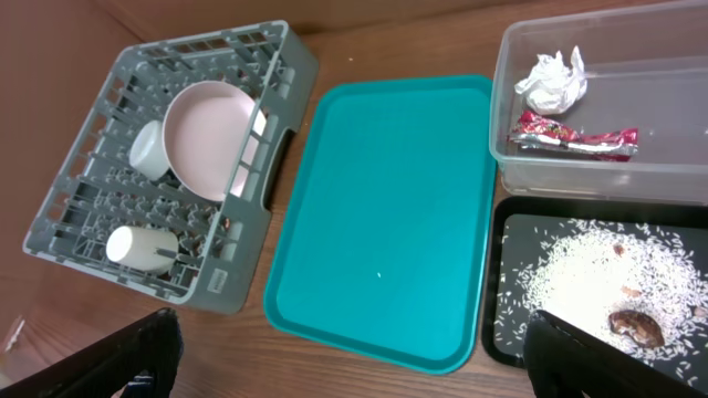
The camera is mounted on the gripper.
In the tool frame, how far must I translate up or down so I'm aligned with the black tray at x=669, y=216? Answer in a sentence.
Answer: The gripper's vertical error to the black tray at x=669, y=216, expressed in its own frame, is 100 millimeters down.
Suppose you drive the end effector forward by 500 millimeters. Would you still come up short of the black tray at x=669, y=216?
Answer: no
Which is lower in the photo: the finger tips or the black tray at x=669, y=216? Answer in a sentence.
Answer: The finger tips are lower in the photo.
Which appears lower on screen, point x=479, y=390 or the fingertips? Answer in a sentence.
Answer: In the photo, point x=479, y=390 appears lower than the fingertips.
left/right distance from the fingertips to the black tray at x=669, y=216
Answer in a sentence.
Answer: For the fingers to line up with the black tray at x=669, y=216, the hand should shift 330 millimeters right.
